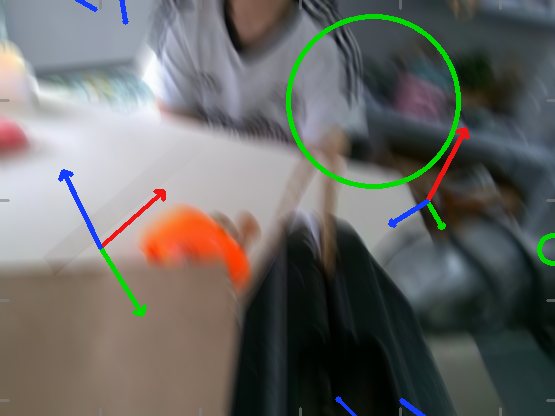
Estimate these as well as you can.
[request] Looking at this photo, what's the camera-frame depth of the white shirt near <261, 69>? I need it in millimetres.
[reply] 721
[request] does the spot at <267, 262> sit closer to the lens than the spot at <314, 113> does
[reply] yes
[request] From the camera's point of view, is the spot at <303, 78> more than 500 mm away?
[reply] yes
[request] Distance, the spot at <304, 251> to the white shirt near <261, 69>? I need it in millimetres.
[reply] 717
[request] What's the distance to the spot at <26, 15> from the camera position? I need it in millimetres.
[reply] 828
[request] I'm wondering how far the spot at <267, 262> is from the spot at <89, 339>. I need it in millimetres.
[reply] 185
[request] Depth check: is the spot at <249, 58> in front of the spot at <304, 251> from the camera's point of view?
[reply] no
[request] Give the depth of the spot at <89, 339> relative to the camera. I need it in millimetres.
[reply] 203
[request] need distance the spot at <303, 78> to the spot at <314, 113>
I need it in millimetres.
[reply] 75
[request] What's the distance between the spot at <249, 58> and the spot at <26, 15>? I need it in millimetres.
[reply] 592
